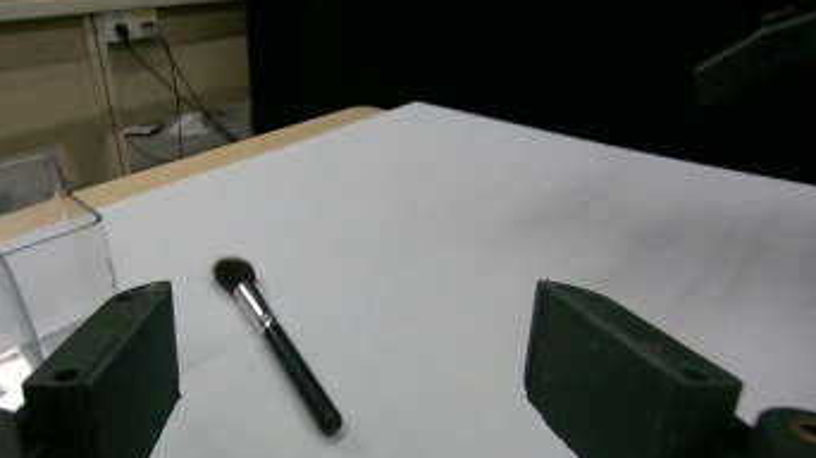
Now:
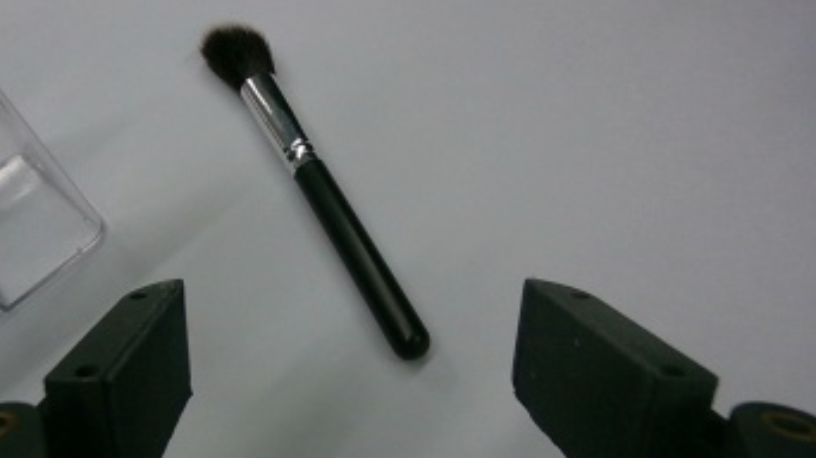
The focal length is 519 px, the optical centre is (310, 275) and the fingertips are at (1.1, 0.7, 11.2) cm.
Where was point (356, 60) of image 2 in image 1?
[310, 280]
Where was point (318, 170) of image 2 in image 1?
[278, 331]
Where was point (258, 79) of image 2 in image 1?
[246, 283]
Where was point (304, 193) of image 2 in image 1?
[268, 343]
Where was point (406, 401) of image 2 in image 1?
out of view
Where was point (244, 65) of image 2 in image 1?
[238, 276]
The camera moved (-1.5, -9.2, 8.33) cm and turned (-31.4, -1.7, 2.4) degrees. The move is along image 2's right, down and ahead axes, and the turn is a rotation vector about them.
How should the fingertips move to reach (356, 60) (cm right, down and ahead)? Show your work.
Same point in image 1: (310, 280)
Lens distortion: small
Without the rotation = (310, 280) rotated by (31.4, 1.7, -2.4) degrees = (321, -35)
Parallax in y = -35 − 60 = -95 px
Pixels from centre = -35 − 275 = -310 px
Depth = (focal length × move down − pixels from centre × move ahead) ÷ parallax = (519 × (-9.2) − (-310) × 8.33) ÷ (-95) = (-4774.8 − (-2582.3)) ÷ (-95) = -2192.5 ÷ (-95) = 23.1 cm
Right of the camera = (x − centre x) × depth ÷ focal length = (356 − 310) × 23.1 ÷ 519 = 2.0 cm
Down from the camera = (y − centre y) × depth ÷ focal length = (60 − 275) × 23.1 ÷ 519 = -9.6 cm
From the fingertips = (right, down, depth) − fingertips = (2.0, -9.6, 23.1) − (1.1, 0.7, 11.2) = (0.9, -10.3, 11.9) cm
Between the fingers? no
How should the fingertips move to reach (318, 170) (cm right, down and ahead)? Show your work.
Same point in image 1: (278, 331)
Lens distortion: small
Without the rotation = (278, 331) rotated by (31.4, 1.7, -2.4) degrees = (288, 32)
Parallax in y = 32 − 170 = -138 px
Pixels from centre = 32 − 275 = -243 px
Depth = (focal length × move down − pixels from centre × move ahead) ÷ parallax = (519 × (-9.2) − (-243) × 8.33) ÷ (-138) = (-4774.8 − (-2024.19)) ÷ (-138) = -2750.61 ÷ (-138) = 19.9 cm
Right of the camera = (x − centre x) × depth ÷ focal length = (318 − 310) × 19.9 ÷ 519 = 0.3 cm
Down from the camera = (y − centre y) × depth ÷ focal length = (170 − 275) × 19.9 ÷ 519 = -4.0 cm
From the fingertips = (right, down, depth) − fingertips = (0.3, -4.0, 19.9) − (1.1, 0.7, 11.2) = (-0.8, -4.7, 8.7) cm
Between the fingers? no
